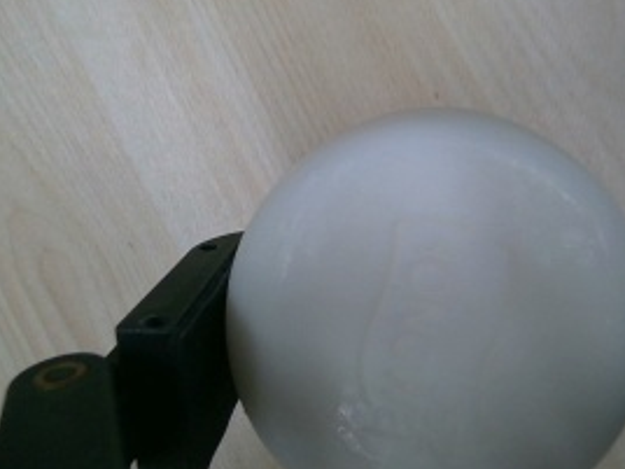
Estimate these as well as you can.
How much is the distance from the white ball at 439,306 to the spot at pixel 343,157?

2.4 cm

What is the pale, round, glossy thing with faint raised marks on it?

It looks like a rounded white bar of soap or a similar smooth, molded object.

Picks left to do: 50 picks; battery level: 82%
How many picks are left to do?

50 picks

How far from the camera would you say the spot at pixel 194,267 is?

8.5 cm

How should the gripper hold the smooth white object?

Gently but firmly, as it may slip.

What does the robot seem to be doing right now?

It seems to be reaching for or handling a smooth, round object over a wooden surface.

